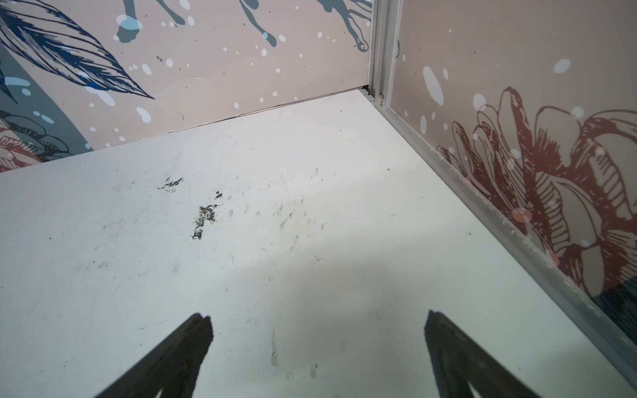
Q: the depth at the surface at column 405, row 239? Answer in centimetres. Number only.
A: 22.3
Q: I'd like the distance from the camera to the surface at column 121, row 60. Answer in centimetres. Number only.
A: 36.0
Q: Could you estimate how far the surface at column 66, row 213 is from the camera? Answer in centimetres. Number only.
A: 29.4
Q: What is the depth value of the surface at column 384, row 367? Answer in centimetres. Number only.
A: 15.9
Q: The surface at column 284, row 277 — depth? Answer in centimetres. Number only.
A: 20.9
